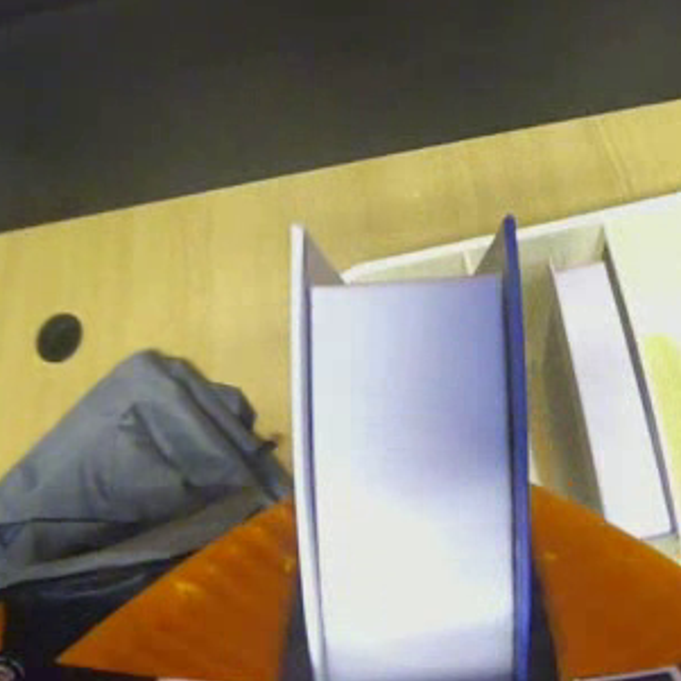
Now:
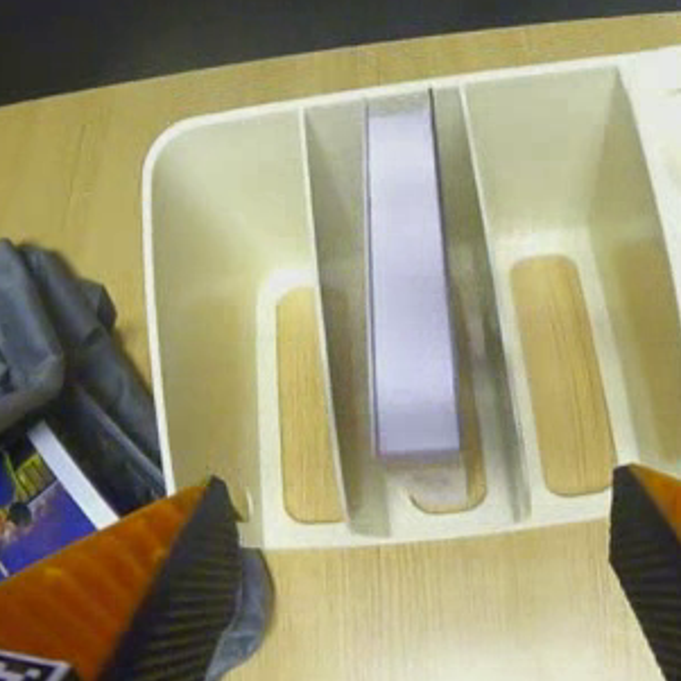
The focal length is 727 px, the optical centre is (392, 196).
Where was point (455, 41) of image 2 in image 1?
[541, 134]
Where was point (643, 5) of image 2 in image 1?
out of view
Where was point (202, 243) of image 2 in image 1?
hidden
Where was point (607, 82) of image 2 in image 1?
out of view
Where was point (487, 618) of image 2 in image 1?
hidden
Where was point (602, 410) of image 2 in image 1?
out of view
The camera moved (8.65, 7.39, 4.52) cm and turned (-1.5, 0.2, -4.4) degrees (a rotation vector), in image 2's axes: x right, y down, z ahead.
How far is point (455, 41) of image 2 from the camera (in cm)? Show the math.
Match in image 1: (541, 134)
Lens distortion: too large to triangulate
Estimated depth ≈ 61.6 cm
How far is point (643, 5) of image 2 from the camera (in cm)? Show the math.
Match in image 1: out of view, so can't triangulate
Estimated depth ≈ 57.1 cm
